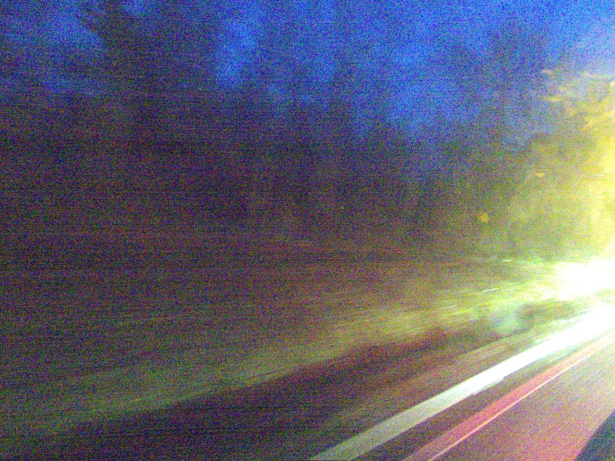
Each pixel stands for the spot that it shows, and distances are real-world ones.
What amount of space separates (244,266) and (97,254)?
1.82m

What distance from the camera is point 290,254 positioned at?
7071mm

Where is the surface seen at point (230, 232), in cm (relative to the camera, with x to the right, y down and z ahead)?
(-196, 4, 978)

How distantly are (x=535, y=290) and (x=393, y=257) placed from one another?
3.08 metres

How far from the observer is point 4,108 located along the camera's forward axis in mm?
5274

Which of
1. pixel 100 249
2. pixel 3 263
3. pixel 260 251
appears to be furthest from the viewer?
pixel 260 251

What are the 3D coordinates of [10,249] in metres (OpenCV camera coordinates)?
(-3.37, 0.21, 4.40)

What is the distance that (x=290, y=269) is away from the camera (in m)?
5.61

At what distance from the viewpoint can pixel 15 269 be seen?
12.8 feet

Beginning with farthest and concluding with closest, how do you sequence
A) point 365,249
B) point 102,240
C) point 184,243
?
point 365,249, point 184,243, point 102,240

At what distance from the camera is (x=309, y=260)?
6573 millimetres

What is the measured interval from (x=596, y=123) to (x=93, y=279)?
20.1 metres

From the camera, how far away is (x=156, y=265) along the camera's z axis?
481 centimetres

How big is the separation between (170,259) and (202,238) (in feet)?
7.89

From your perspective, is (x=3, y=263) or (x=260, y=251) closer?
(x=3, y=263)

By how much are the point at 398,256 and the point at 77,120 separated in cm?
706

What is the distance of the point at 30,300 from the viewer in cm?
361

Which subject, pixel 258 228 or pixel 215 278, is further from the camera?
pixel 258 228

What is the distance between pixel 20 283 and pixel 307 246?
5.14 metres

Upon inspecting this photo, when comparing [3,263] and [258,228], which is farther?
[258,228]

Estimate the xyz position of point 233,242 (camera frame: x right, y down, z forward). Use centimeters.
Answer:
(-153, 23, 795)

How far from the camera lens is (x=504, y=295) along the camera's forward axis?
7428mm

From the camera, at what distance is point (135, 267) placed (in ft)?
14.9
